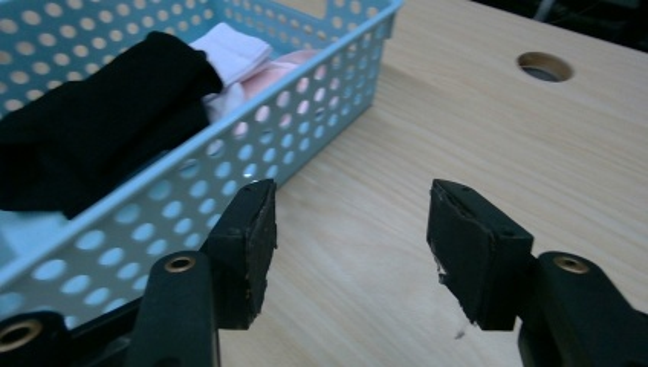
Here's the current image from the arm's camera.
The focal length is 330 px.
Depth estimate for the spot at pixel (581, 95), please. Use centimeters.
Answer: I'd say 28.6 cm.
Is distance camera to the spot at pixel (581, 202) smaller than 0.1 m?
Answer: nope
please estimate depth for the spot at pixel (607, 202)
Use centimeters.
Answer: It's about 21.9 cm away.
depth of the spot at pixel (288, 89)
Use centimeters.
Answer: Its depth is about 17.0 cm.
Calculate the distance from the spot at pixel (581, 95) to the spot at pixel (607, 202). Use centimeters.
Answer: They're about 11.7 cm apart.
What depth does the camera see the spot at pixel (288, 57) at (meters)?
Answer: The depth is 0.296 m.
